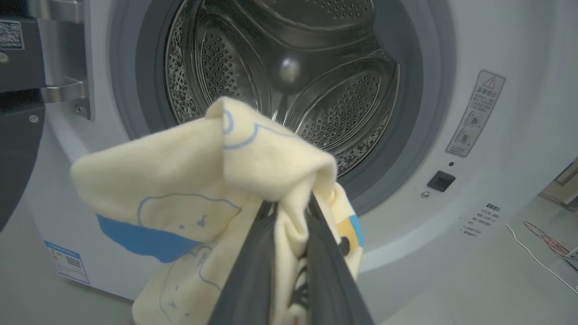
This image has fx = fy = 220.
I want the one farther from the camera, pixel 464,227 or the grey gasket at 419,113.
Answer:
pixel 464,227
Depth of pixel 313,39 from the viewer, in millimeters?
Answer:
485
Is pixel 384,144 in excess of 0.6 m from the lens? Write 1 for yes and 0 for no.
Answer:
0
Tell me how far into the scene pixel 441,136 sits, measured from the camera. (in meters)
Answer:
0.224
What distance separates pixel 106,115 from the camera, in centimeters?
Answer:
23.8
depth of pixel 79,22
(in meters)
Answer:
0.190
